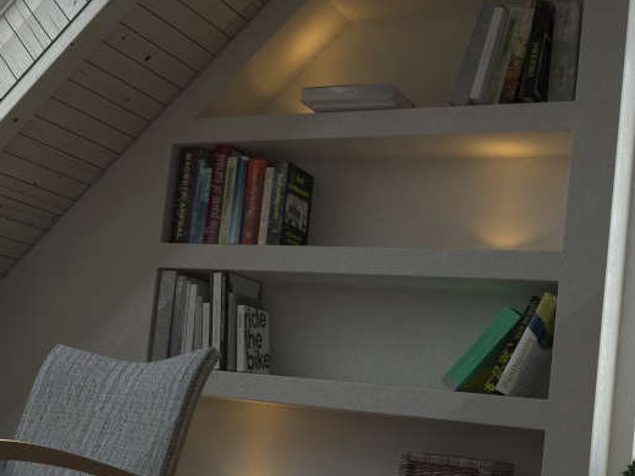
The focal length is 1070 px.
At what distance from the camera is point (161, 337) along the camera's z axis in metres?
2.76

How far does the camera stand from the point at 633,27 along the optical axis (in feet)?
8.09

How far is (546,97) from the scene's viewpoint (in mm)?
2549

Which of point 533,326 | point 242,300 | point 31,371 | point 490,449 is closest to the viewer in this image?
point 533,326

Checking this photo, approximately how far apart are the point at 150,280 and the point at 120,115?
1.42ft

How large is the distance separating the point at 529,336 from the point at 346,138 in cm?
66

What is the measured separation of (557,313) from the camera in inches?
92.0

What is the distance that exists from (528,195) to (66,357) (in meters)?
1.24

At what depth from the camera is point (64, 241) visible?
9.65 feet

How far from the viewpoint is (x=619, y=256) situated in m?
2.44

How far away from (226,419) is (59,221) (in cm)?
72

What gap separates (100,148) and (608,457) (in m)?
1.48

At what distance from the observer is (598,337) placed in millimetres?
2291

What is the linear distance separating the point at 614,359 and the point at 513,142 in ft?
1.79

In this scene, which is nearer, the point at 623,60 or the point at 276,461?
the point at 623,60

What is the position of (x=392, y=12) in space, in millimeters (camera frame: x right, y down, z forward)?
(190, -578, 2864)

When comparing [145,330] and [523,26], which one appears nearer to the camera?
[523,26]

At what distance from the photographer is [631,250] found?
2.50 m

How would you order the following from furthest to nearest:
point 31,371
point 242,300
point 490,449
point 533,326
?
1. point 31,371
2. point 242,300
3. point 490,449
4. point 533,326

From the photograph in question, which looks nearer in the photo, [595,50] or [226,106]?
[595,50]

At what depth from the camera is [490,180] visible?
268 centimetres

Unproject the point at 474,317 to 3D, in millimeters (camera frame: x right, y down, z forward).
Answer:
(377, 195, 2622)

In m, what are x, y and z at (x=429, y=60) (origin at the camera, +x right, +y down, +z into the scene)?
(0.28, -0.45, 2.81)
